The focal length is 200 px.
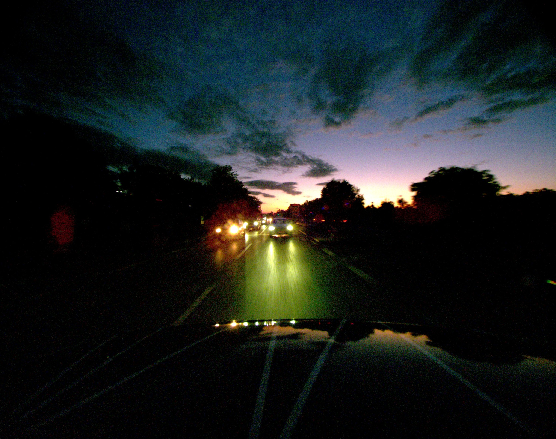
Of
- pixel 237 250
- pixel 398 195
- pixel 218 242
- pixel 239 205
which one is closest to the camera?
pixel 237 250

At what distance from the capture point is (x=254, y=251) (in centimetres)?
943

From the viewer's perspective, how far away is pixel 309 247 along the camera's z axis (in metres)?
10.2

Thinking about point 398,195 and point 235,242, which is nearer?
point 235,242

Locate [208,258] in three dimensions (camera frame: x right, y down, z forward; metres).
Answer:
(-2.97, 1.56, 8.19)

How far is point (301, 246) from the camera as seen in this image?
34.3 feet

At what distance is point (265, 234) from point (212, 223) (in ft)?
90.5

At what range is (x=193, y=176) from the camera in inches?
3084

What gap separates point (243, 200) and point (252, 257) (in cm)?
5144

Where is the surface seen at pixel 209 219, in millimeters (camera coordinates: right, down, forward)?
(-15265, -554, 42739)

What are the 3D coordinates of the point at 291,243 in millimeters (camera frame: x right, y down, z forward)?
(747, 1309, 11578)

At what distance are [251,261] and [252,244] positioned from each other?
466 cm

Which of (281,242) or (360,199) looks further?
(360,199)

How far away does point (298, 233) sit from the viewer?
61.3 feet

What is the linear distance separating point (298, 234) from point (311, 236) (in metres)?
2.72

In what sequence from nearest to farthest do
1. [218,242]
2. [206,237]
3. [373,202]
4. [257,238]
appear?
[218,242], [257,238], [206,237], [373,202]

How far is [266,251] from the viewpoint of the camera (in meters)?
9.44

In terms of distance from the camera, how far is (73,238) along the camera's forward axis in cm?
1740

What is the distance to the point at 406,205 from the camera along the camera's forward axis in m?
30.4

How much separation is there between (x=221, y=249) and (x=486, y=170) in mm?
46919

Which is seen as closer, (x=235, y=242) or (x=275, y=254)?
(x=275, y=254)

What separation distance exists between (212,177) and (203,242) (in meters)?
43.4

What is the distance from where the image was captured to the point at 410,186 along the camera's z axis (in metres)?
24.3
